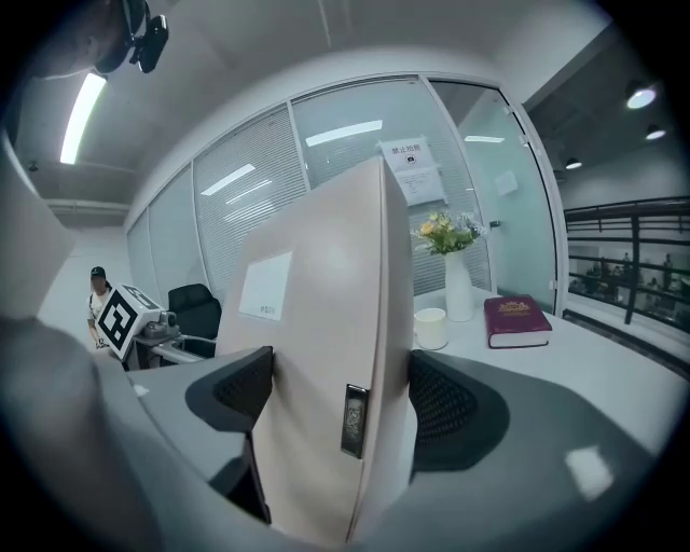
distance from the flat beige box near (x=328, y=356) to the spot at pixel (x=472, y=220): 515 mm
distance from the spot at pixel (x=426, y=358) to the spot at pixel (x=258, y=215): 1251 mm
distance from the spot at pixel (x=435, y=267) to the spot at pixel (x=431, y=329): 692 mm
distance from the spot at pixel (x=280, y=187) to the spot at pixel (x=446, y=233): 1039 mm
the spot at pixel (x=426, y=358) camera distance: 69 mm
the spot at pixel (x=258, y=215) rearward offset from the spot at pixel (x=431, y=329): 675 mm
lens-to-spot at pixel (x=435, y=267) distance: 944 mm
